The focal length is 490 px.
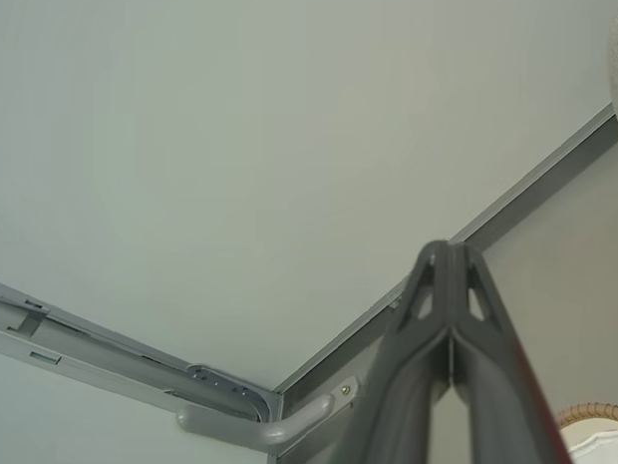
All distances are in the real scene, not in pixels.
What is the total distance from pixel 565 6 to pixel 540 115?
0.143 m

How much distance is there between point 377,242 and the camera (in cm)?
75.7

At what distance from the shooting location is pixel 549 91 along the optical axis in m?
0.591

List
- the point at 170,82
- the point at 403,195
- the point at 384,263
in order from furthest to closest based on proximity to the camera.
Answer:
the point at 384,263 > the point at 403,195 > the point at 170,82

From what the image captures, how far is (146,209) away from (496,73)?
50.7 cm

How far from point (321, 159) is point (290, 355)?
15.80 inches

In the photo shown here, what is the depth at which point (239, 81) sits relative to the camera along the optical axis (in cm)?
61.9

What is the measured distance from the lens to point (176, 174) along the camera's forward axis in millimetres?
701

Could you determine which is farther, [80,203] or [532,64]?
[80,203]

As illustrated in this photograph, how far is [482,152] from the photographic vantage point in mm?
652

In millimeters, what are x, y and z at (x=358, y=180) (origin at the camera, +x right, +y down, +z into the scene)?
(70, -72, 692)

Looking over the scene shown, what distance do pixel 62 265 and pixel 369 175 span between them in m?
0.462

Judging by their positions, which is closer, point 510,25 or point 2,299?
point 510,25

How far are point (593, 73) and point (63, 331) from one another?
2.782ft

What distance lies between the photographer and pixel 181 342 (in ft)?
2.933

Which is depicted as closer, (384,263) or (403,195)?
(403,195)

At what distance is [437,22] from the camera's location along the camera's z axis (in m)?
0.555

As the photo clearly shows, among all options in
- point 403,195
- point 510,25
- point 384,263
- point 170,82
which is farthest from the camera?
point 384,263

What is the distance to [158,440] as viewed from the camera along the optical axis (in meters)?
0.769

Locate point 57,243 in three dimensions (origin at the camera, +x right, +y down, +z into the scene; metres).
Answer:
(-0.341, 0.016, 0.776)

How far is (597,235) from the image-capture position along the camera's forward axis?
1.951ft

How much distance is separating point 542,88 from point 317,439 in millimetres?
683

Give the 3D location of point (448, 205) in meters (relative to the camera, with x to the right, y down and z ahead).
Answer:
(0.206, -0.039, 0.709)
